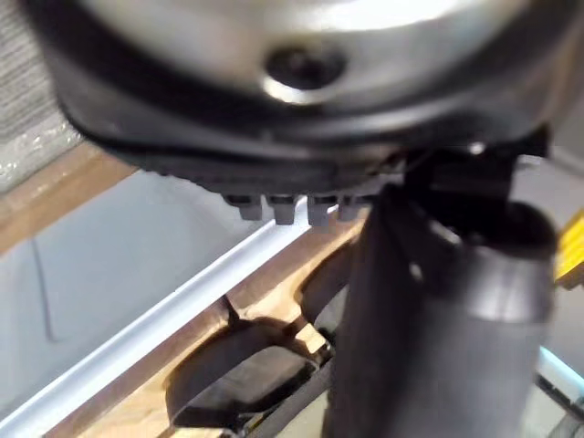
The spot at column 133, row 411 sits 31.9 cm from the camera.
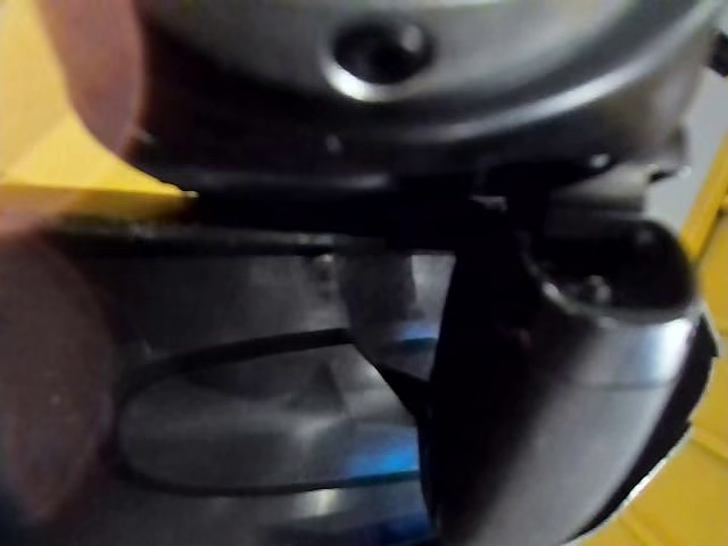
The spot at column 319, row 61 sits 4.2 cm from the camera.
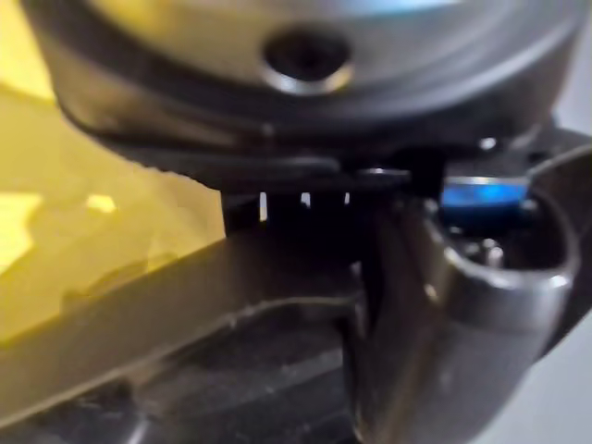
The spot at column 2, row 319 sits 11.6 cm from the camera.
